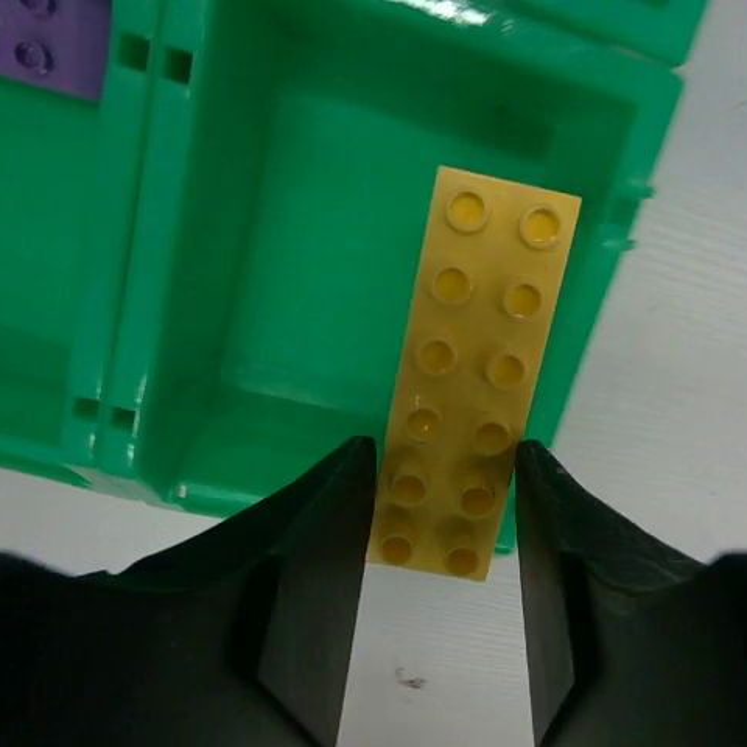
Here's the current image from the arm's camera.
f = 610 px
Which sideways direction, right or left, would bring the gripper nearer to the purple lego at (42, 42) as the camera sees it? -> left
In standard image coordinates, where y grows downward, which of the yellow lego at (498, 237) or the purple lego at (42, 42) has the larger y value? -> the yellow lego
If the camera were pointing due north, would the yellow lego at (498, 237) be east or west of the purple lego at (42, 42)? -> east
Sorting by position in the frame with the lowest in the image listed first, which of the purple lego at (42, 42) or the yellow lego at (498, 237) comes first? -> the yellow lego
